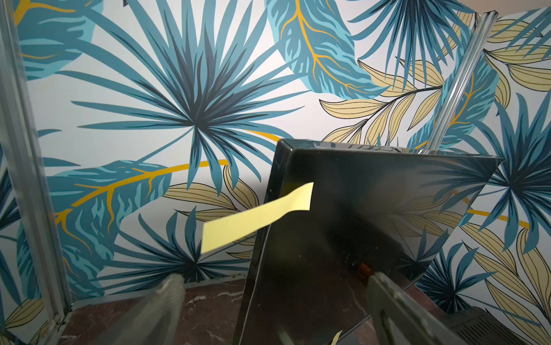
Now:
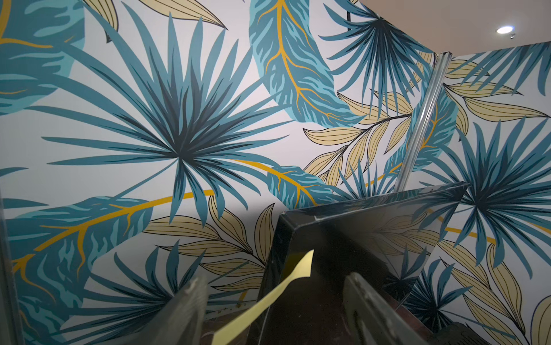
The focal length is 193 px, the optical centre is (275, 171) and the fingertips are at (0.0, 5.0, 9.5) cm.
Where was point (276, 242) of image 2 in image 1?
[273, 169]
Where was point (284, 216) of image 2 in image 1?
[283, 140]
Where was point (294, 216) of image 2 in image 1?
[292, 140]
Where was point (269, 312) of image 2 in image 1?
[267, 249]
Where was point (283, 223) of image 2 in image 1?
[282, 149]
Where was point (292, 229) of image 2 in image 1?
[289, 150]
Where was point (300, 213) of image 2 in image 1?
[299, 140]
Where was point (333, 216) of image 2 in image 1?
[337, 149]
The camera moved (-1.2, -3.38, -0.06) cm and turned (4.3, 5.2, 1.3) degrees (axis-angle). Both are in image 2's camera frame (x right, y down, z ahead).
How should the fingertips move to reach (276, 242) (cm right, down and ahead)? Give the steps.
Match in image 1: (273, 169)
Lens distortion: small, but non-square pixels can throw off triangulation
Depth ~ 12.1 cm
Right of the camera ~ 0.1 cm
Down from the camera ~ 4.1 cm
Offset = (right, down, depth) - fingertips = (0.1, 4.1, 12.1) - (0.0, 5.0, 9.5) = (0.1, -0.9, 2.6) cm
Between the fingers? no
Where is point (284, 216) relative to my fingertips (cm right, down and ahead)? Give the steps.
Match in image 1: (283, 140)
Lens distortion: small
Without the rotation = (283, 140) rotated by (-4.3, -5.2, -1.3) degrees = (265, 155)
Disparity in y = 155 - 216 = -61 px
Pixels from centre = 155 - 171 = -16 px
Depth = (focal length * move down - pixels from centre * move ahead) / disparity = (193 * (-3.38) - (-16) * (-0.06)) / (-61) = (-652.34 - 0.96) / (-61) = -653.3 / (-61) = 10.7 cm
Right of the camera ~ 0.5 cm
Down from the camera ~ 2.3 cm
Offset = (right, down, depth) - fingertips = (0.5, 2.3, 10.7) - (0.0, 5.0, 9.5) = (0.5, -2.7, 1.2) cm
Between the fingers? no
